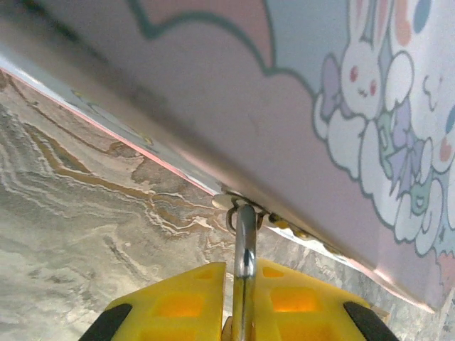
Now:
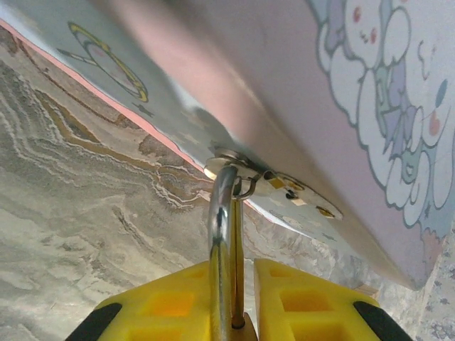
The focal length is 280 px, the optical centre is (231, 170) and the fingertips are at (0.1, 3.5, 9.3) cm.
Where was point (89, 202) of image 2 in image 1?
[80, 233]
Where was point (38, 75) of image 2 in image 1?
[27, 108]
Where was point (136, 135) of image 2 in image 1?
[128, 164]
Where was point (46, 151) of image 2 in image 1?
[35, 184]
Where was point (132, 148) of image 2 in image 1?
[124, 177]
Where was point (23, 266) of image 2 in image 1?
[10, 300]
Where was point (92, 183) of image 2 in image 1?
[82, 214]
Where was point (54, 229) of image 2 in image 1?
[42, 261]
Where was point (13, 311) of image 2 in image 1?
out of view
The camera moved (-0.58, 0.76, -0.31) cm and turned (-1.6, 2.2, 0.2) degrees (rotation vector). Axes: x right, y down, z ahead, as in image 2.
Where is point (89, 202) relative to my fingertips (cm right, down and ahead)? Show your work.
In image 1: (80, 233)
Lens distortion: small
With the camera's turn undone = (80, 233) rotated by (1.6, -2.2, -0.2) degrees = (67, 227)
Shift in y = 227 - 202 = 25 px
Pixels from centre = 227 - 170 = 57 px
Depth = (focal length * move down - pixels from centre * move ahead) / shift = (280 * 0.76 - 57 * (-0.31)) / 25 = (212.8 - (-17.67)) / 25 = 230.47 / 25 = 9.2 cm
Right of the camera = (x - centre x) * depth / focal length = (89 - 231) * 9.2 / 280 = -4.7 cm
Down from the camera = (y - centre y) * depth / focal length = (202 - 170) * 9.2 / 280 = 1.1 cm
Offset = (right, down, depth) - fingertips = (-4.7, 1.1, 9.2) - (0.1, 3.5, 9.3) = (-4.8, -2.4, -0.1) cm
If I closed now, would that point be between the fingertips? no
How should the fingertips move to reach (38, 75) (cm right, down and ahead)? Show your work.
In image 1: (27, 108)
Lens distortion: small
With the camera's turn undone = (27, 108) rotated by (1.6, -2.2, -0.2) degrees = (8, 99)
Shift in x = 8 - 38 = -30 px
Pixels from centre = 8 - 231 = -223 px
Depth = (focal length * move right - pixels from centre * move ahead) / shift = (280 * (-0.58) - (-223) * (-0.31)) / (-30) = (-162.4 - 69.13) / (-30) = -231.53 / (-30) = 7.7 cm
Right of the camera = (x - centre x) * depth / focal length = (38 - 231) * 7.7 / 280 = -5.3 cm
Down from the camera = (y - centre y) * depth / focal length = (75 - 170) * 7.7 / 280 = -2.6 cm
Offset = (right, down, depth) - fingertips = (-5.3, -2.6, 7.7) - (0.1, 3.5, 9.3) = (-5.4, -6.1, -1.6) cm
If I closed now, would that point be between the fingertips? no
